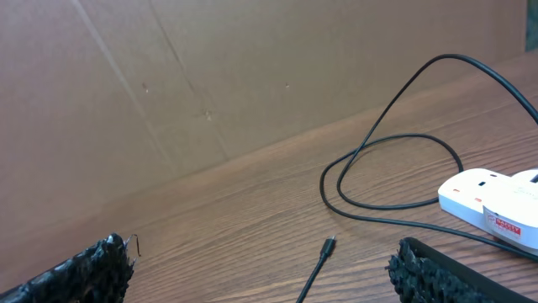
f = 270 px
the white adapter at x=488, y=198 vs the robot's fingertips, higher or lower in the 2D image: higher
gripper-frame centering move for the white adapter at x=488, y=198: right 20.6 cm, down 7.3 cm
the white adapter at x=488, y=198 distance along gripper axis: 14.0 cm
